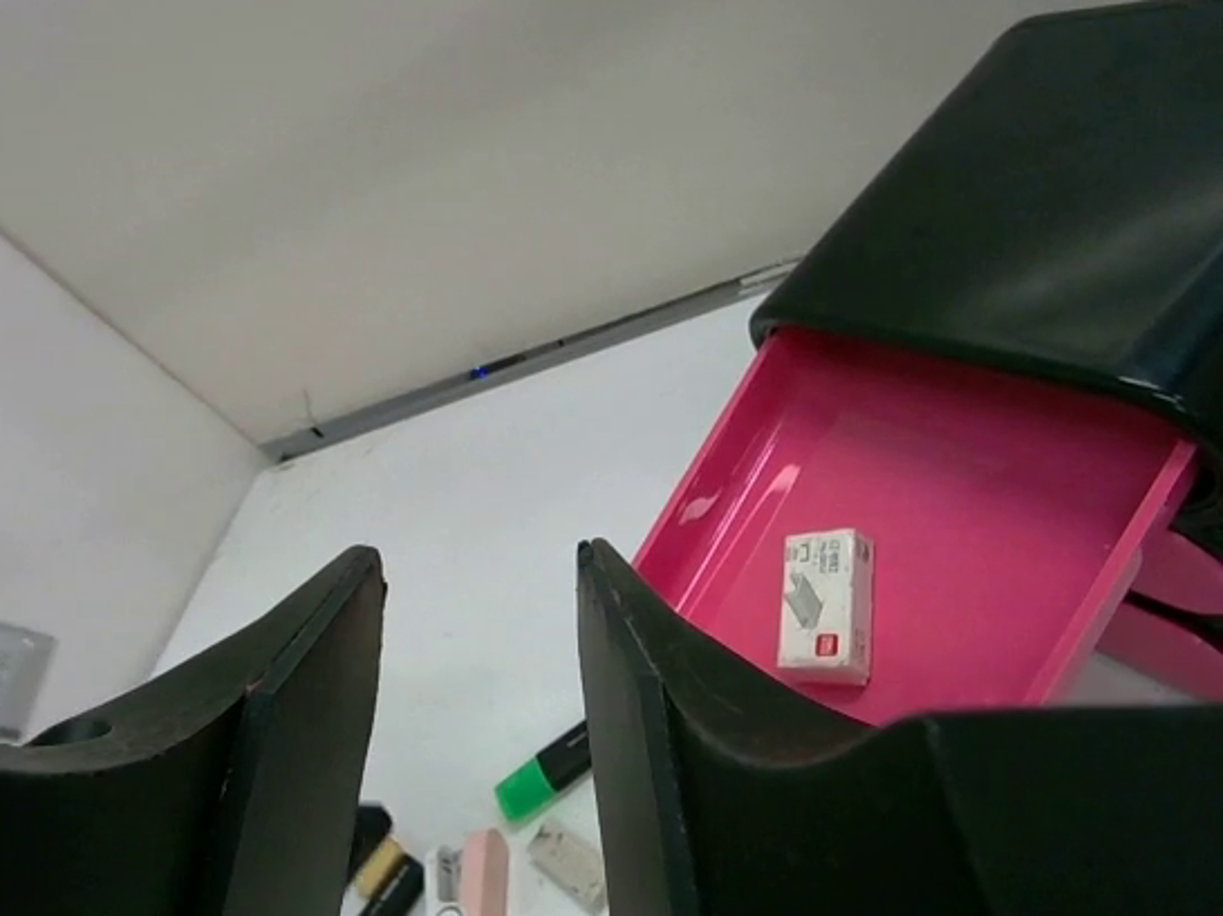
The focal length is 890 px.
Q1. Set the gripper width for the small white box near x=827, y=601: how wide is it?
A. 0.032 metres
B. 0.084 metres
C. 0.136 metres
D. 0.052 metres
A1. A

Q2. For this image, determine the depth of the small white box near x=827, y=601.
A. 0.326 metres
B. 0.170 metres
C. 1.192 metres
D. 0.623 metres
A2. A

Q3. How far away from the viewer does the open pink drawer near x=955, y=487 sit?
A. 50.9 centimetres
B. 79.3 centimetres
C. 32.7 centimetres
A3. C

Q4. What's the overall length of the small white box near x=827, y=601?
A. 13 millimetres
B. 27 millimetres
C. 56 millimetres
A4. C

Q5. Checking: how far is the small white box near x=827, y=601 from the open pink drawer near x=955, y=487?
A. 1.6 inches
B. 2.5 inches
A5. B

